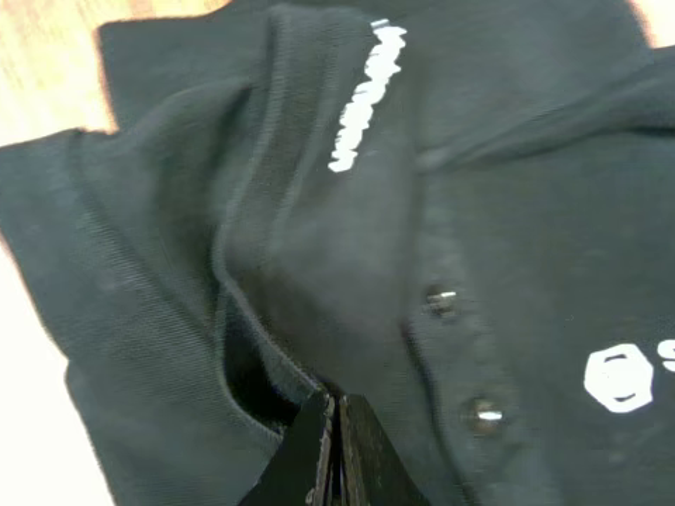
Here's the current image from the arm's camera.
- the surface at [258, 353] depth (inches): 5
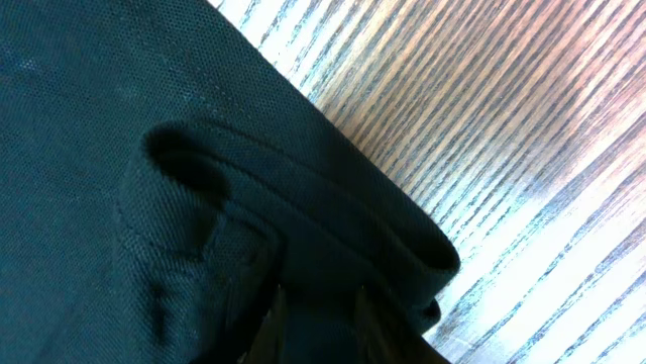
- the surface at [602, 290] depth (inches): 4
